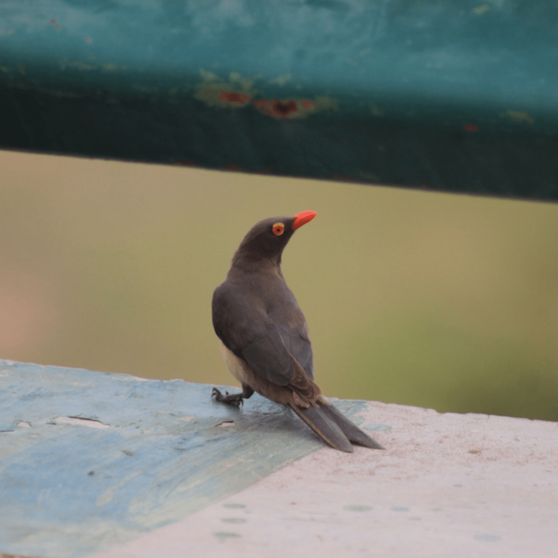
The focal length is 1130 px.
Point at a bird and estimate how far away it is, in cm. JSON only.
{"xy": [273, 335], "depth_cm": 75.7}
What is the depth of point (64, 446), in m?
0.627
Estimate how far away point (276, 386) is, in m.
0.756
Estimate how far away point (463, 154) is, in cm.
38.3
